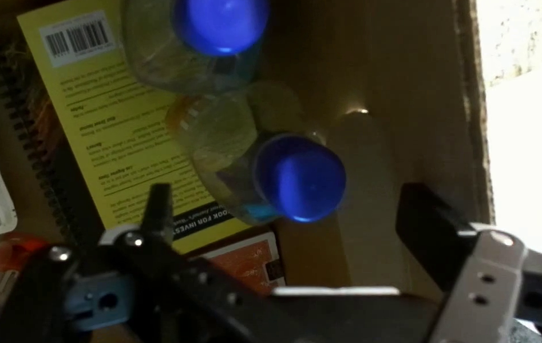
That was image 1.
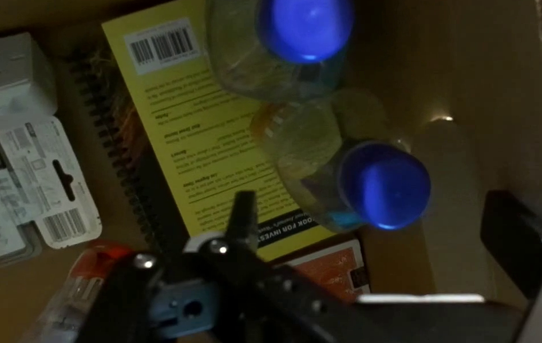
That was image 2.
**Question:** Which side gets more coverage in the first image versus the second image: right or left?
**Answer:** right

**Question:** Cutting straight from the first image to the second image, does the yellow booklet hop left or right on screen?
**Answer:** right

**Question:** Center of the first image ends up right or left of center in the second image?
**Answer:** right

